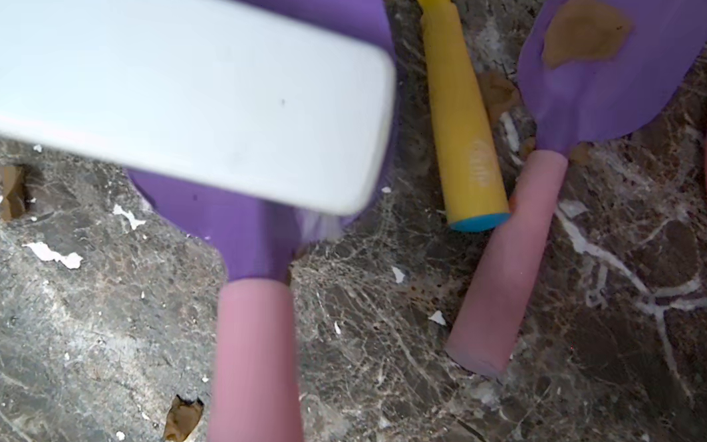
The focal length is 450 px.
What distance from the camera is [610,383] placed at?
0.837 ft

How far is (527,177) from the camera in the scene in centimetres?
23.7

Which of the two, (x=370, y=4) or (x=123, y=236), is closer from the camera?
(x=370, y=4)

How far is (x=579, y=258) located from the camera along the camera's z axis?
0.835 ft

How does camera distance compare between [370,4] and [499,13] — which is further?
[499,13]

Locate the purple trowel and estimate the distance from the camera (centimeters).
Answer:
(255, 335), 8.8 centimeters

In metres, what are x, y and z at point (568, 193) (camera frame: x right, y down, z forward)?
(0.102, -0.013, 0.255)

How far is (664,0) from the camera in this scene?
242mm

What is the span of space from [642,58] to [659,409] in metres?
0.16

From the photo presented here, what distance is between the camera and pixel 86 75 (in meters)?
0.07

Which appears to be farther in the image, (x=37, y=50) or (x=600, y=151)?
(x=600, y=151)

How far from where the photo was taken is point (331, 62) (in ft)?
0.30

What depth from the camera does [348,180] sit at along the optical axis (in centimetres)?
9.4

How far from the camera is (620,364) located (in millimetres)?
256

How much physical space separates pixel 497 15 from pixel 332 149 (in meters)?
0.20

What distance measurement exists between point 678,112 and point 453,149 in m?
0.12

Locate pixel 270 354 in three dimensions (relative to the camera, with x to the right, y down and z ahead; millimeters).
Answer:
(-17, 25, 87)

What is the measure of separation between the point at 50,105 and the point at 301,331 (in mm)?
178
